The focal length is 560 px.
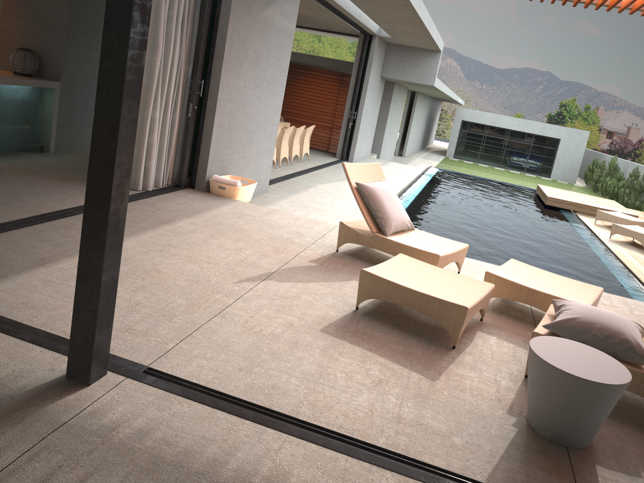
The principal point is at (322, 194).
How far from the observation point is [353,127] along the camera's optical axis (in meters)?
14.5

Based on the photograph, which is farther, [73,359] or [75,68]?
[75,68]

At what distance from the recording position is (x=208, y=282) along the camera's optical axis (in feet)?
12.7

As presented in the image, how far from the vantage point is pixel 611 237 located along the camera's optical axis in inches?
419

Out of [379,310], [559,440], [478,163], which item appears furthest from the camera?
[478,163]

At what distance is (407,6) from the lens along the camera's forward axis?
899 cm

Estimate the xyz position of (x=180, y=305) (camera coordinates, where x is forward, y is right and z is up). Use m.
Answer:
(3.43, -0.87, -0.68)

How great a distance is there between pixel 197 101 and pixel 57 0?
2.28 metres

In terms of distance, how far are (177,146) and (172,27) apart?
4.51 ft

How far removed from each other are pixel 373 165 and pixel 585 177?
2588 cm

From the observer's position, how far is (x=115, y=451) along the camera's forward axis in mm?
2054

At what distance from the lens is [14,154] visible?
6.60 m

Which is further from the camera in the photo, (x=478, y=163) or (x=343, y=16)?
(x=478, y=163)

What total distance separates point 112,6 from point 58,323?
1716 mm

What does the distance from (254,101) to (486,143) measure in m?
24.8

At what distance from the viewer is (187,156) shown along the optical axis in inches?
254

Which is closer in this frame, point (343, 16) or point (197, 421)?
point (197, 421)

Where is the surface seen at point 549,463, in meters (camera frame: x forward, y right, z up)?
(2.52, 1.03, -1.22)

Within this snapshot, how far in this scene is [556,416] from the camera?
2.65m

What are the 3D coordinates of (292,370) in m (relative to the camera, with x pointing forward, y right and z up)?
(2.91, -0.15, -0.92)

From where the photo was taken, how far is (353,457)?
2.27m

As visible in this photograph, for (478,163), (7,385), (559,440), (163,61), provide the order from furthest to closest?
1. (478,163)
2. (163,61)
3. (559,440)
4. (7,385)

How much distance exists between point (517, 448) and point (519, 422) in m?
0.25
